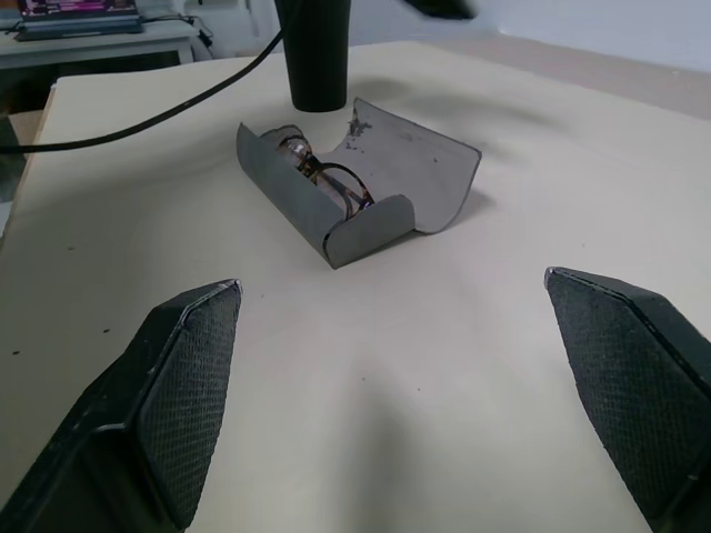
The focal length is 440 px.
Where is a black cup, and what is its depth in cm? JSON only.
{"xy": [317, 30], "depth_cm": 41.5}
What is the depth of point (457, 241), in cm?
25.1
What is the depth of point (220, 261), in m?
0.24
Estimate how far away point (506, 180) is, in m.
0.31
